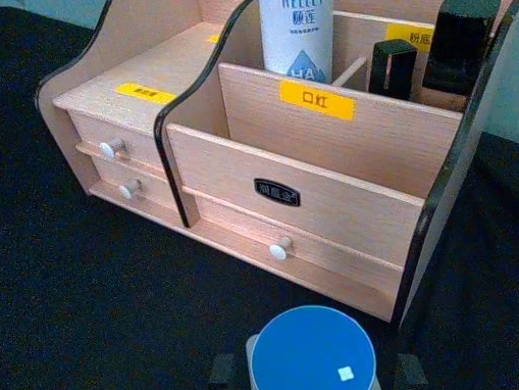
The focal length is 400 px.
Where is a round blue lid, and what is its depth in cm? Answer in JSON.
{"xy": [314, 360], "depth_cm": 17.0}
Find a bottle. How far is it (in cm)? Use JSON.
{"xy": [296, 19], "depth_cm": 22.4}
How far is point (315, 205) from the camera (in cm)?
22.0
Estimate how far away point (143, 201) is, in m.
0.319
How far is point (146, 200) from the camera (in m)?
0.319
